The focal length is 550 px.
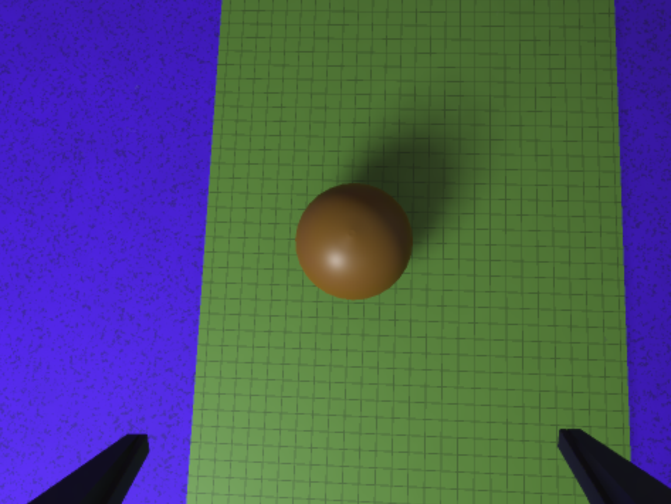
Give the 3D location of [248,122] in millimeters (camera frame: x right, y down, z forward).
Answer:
(-57, -85, 358)

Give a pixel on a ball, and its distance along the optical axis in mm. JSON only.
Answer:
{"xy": [353, 242], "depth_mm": 278}

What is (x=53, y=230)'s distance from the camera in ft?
1.19

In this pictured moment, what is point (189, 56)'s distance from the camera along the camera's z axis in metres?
0.37

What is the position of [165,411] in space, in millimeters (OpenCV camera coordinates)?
(-105, 98, 344)

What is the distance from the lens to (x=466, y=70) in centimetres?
35.2

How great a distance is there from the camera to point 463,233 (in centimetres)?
34.1

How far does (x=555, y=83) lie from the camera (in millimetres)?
347

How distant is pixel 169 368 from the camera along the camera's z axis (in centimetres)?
34.7

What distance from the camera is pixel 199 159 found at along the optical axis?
360 mm

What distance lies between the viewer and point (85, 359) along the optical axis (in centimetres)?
35.1
